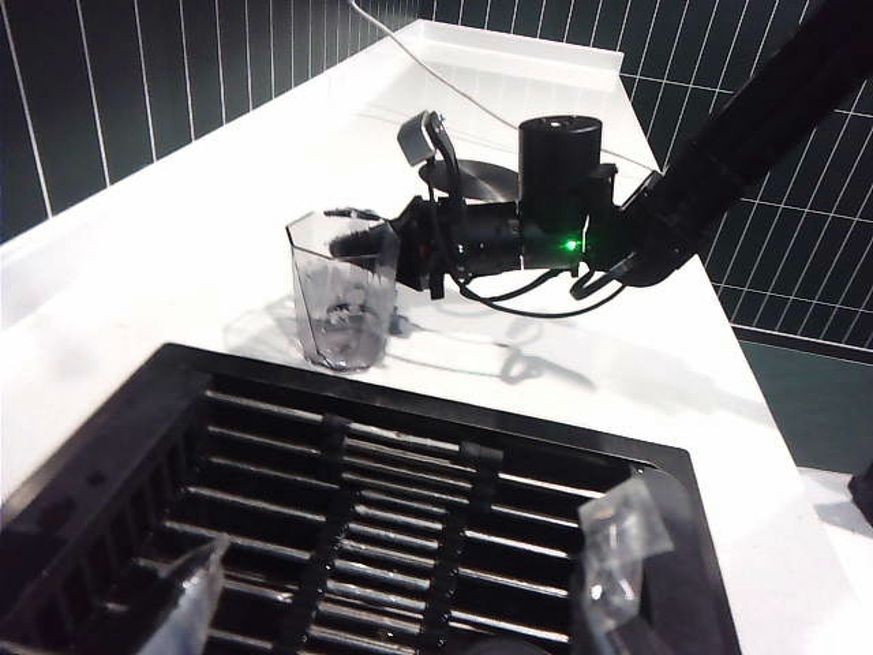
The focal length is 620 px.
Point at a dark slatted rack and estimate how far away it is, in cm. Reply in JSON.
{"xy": [386, 538], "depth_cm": 42.9}
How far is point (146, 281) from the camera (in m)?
0.544
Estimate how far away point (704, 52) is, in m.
1.685
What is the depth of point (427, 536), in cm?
43.4
